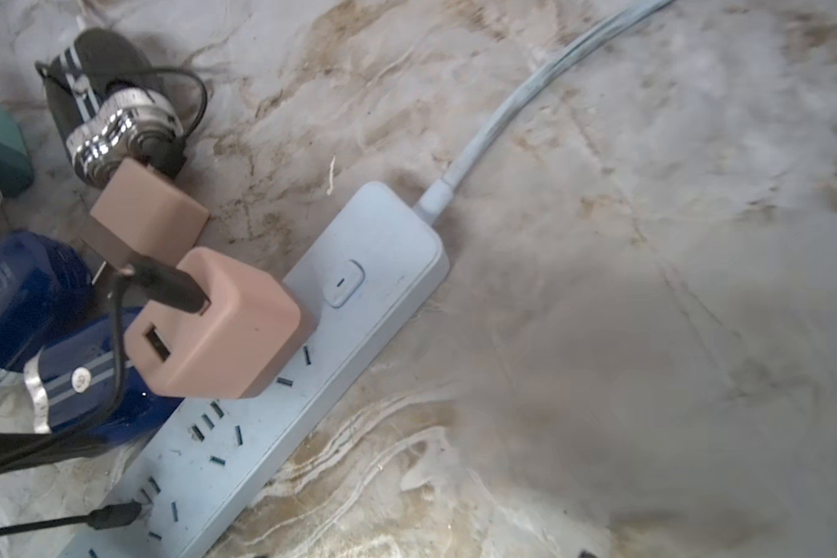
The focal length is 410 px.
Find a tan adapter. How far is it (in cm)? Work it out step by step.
Pixel: (151, 219)
Edges: (115, 266), (171, 183)
Span in the image = √((171 − 115)² + (266 − 183)²) = 100 px
True span ≈ 4.5 cm
Depth = focal length × true span / span in the image = 410 × 4.5 / 100 = 18.4 cm
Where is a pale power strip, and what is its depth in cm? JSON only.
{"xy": [372, 268], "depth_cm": 16.0}
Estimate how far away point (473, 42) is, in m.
0.189
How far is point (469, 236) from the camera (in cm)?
18.1
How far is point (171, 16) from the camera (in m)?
0.232
